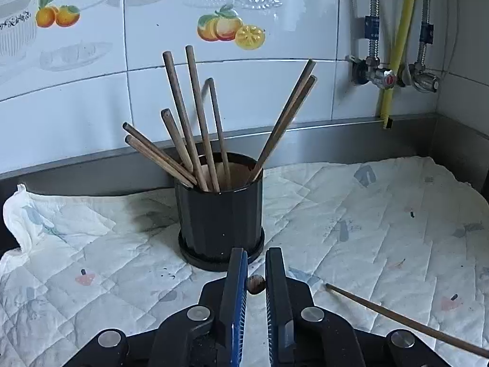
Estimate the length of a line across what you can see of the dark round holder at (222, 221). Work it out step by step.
Real size ≈ 9.7 cm
Edges: (177, 213), (261, 210)
Apparent size = √((261 - 177)² + (213 - 210)²) = 84 px
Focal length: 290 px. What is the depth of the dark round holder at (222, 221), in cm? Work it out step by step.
Distance = focal length · real size / apparent size = 290 · 9.7 / 84 = 33.5 cm
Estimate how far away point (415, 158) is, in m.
0.565
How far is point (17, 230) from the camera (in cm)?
29.5
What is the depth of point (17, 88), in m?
0.283
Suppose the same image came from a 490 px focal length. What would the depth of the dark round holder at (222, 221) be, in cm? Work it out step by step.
Distance = focal length · real size / apparent size = 490 · 9.7 / 84 = 56.6 cm
